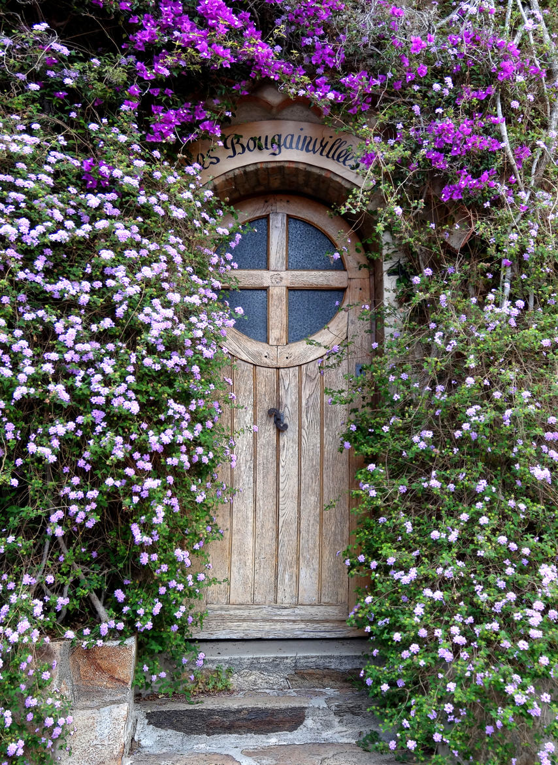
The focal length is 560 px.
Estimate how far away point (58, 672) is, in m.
1.991
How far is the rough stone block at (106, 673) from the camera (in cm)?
212.7
